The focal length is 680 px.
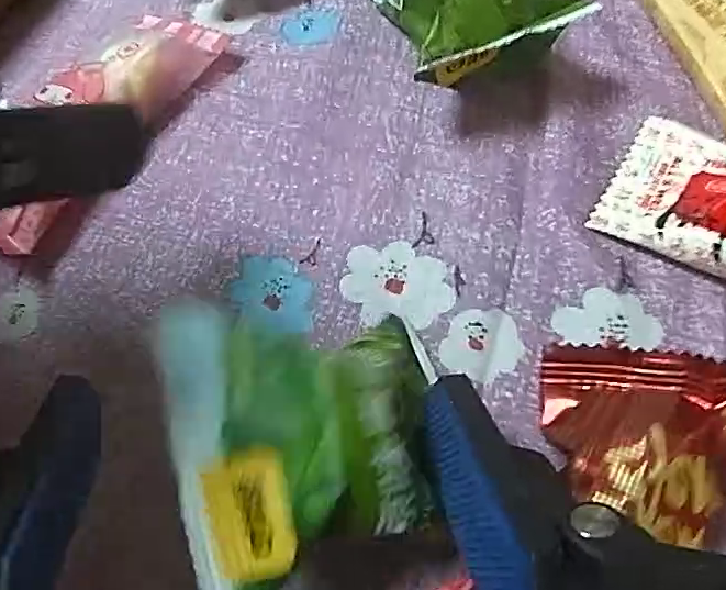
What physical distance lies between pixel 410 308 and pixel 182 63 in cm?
9.8

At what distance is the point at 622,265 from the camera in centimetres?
15.1

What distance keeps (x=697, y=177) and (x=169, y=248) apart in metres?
0.135

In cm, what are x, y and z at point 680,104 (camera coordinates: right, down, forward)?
(9.2, -5.0, 17.1)

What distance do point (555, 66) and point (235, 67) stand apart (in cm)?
9.7

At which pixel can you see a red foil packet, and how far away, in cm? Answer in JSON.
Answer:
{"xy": [661, 440], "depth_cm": 11.1}

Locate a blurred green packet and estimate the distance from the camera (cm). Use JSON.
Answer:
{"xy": [298, 448], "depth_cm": 10.3}

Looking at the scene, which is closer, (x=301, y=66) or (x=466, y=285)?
(x=466, y=285)

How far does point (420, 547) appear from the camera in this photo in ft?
0.415

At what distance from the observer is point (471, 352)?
0.476 ft

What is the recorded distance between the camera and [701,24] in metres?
0.172

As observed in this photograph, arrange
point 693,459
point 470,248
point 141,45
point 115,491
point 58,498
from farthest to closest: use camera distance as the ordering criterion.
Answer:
1. point 141,45
2. point 470,248
3. point 115,491
4. point 693,459
5. point 58,498

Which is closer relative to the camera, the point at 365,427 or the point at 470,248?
the point at 365,427

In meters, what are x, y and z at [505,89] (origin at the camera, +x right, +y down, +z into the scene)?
(0.041, -0.056, 0.180)

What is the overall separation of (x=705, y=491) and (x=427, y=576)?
0.054 m

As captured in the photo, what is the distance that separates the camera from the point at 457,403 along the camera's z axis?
0.109 meters

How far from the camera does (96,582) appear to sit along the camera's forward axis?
0.416ft

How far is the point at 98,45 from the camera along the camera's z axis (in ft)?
0.695

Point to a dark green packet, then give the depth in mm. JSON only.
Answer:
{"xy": [473, 6], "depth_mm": 159}

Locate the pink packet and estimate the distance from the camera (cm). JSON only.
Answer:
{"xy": [146, 65], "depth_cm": 17.9}

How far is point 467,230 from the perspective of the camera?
0.160 m
